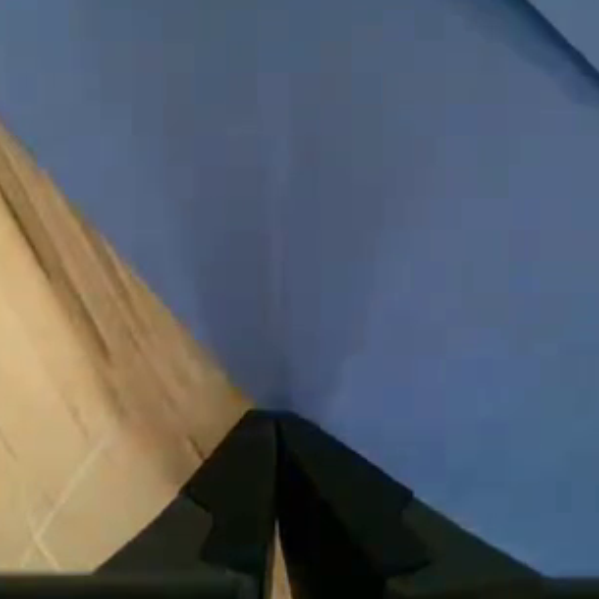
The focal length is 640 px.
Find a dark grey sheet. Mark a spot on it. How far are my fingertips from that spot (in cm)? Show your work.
Where the fingertips would meet: at (289, 443), depth ≈ 10.9 cm
Dark grey sheet: at (454, 266), depth ≈ 10.6 cm
Ahead = object depth − fingertip depth = 10.6 − 10.9 = -0.3 cm
Right of the fingertips ≈ 2.7 cm
Down from the fingertips ≈ -3.0 cm
Straight-line distance = √(ahead² + right² + down²) = √((-0.3)² + 2.7² + (-3.0)²) = 4.0 cm
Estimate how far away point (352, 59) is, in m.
0.11
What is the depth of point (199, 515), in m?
0.07
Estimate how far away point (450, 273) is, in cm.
10.6
